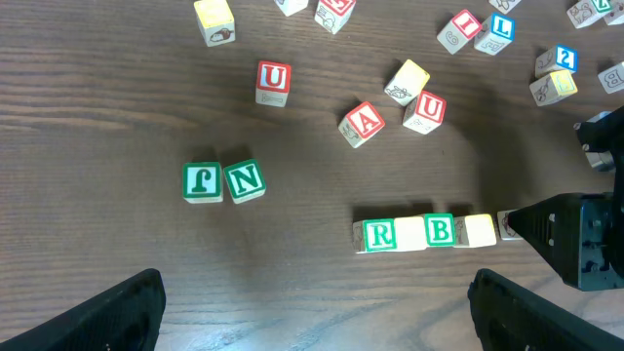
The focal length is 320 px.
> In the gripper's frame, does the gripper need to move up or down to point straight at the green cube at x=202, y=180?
down
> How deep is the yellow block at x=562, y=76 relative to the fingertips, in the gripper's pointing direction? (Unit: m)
0.312 meters
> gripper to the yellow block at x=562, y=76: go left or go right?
right
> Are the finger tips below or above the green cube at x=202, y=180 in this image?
below
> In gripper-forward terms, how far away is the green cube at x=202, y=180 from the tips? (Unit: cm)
16.1 centimeters
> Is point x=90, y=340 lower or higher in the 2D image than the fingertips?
lower
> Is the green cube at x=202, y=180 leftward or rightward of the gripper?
left
